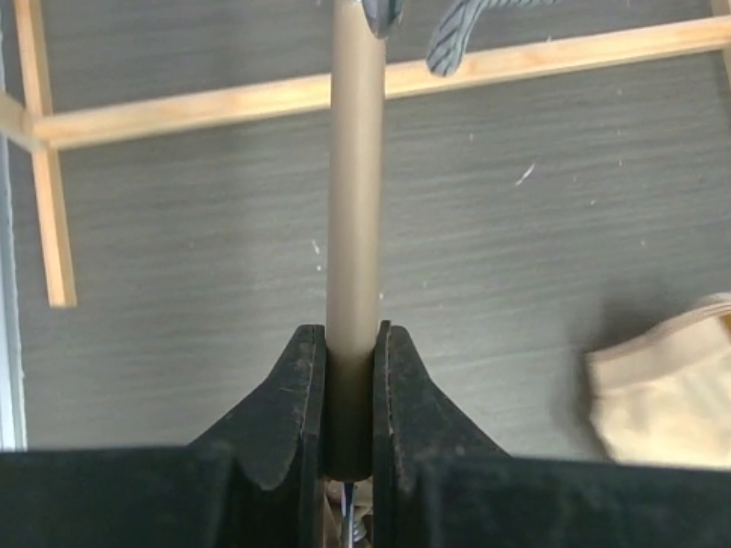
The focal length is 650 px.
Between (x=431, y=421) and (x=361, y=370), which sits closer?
(x=431, y=421)

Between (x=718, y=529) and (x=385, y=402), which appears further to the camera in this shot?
(x=385, y=402)

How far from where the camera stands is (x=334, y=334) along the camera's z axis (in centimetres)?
12.3

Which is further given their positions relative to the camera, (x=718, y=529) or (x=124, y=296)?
(x=124, y=296)

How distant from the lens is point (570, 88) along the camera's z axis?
0.56 m

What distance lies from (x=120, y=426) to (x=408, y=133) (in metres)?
0.33

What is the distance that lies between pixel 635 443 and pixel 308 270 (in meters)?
0.28

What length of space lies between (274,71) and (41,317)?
278mm

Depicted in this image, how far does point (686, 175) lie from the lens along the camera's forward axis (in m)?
0.56

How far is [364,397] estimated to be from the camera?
98mm

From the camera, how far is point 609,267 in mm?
548

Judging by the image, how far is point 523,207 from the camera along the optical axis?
550mm

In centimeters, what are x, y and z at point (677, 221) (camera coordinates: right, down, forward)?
(26.4, -4.5, 55.6)

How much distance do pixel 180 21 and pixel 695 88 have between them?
45.0 cm

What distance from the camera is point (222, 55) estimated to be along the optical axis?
55.0 centimetres

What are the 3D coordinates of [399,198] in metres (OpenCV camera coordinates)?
(0.028, -0.063, 0.545)

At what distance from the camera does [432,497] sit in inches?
1.29

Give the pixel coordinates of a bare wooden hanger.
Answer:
(355, 171)
